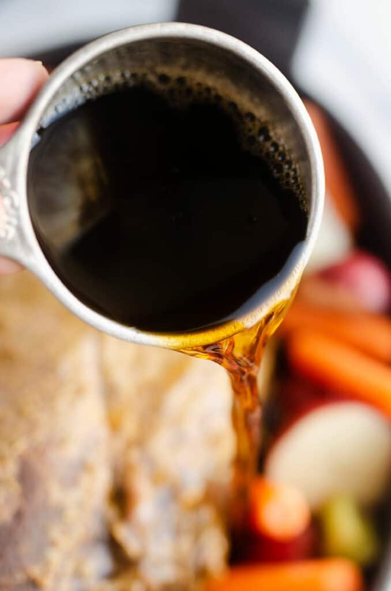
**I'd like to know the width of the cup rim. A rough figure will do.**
My estimate is 7 centimeters.

